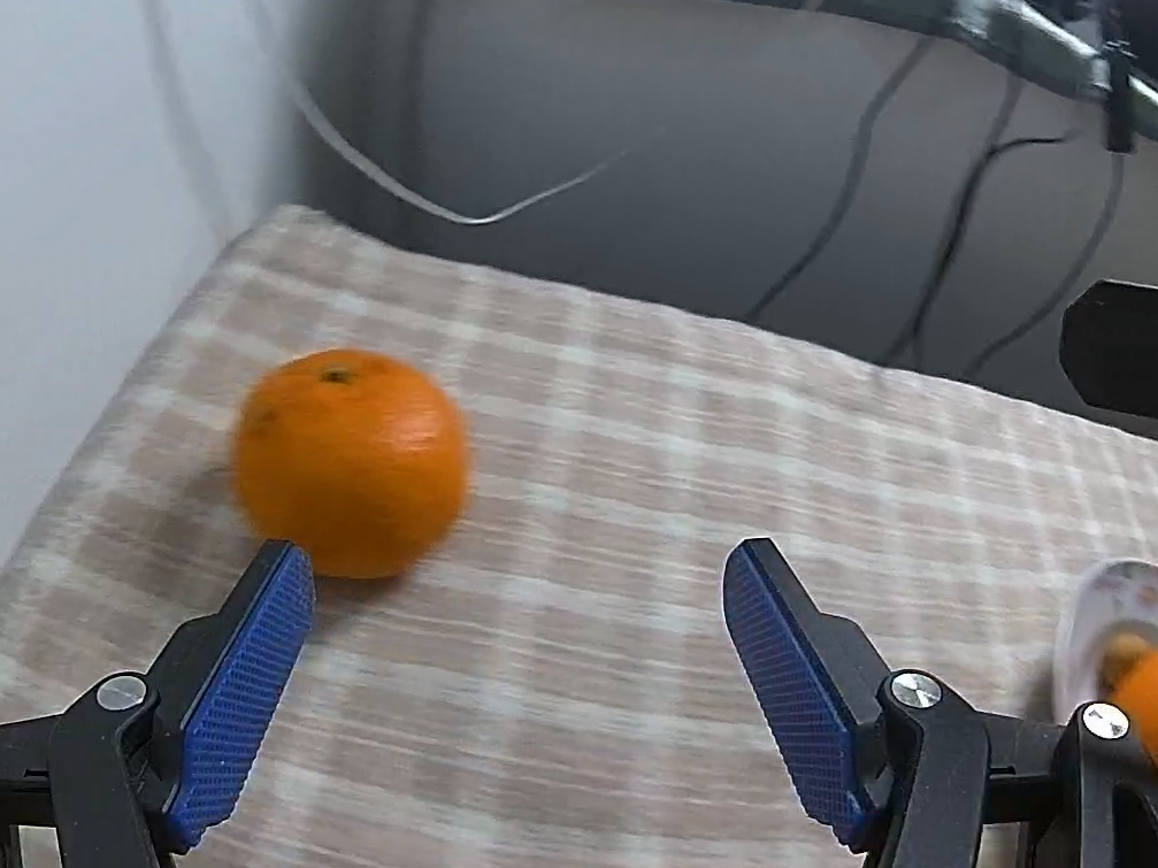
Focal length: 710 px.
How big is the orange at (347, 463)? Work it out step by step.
True size ≈ 6.8 cm
Endpoints: (232, 463), (466, 463)
Apparent size = 466 − 232 = 234 px
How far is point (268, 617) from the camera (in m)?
0.094
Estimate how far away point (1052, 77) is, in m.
0.331
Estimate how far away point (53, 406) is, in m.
0.199
